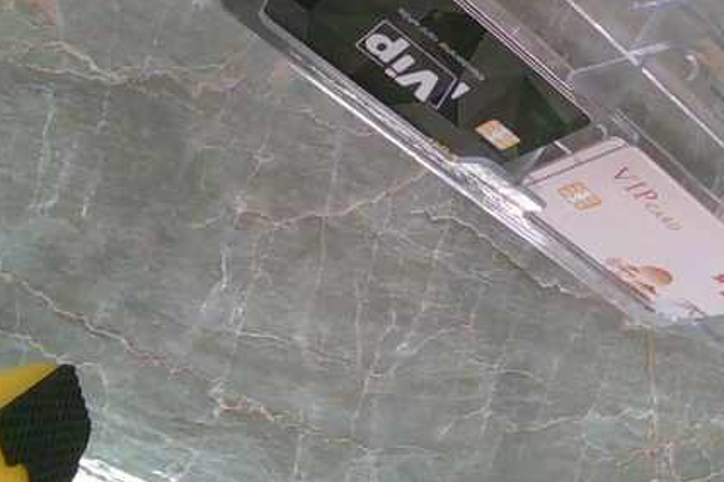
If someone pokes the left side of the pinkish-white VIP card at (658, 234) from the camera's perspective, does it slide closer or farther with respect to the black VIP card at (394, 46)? Farther.
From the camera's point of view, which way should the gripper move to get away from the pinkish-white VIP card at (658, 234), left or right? Left.
